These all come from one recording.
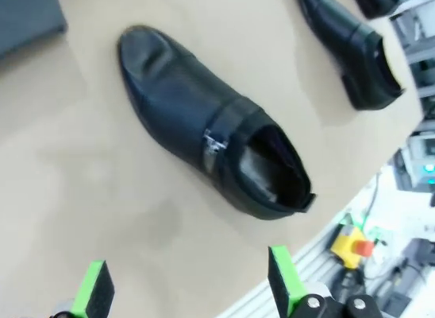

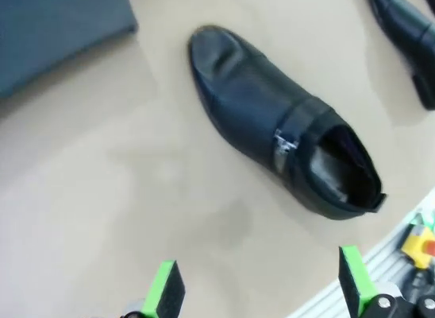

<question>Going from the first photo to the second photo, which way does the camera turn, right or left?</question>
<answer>Left.</answer>
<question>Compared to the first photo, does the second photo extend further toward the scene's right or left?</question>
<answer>Left.</answer>
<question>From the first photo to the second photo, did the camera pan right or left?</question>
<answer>Left.</answer>
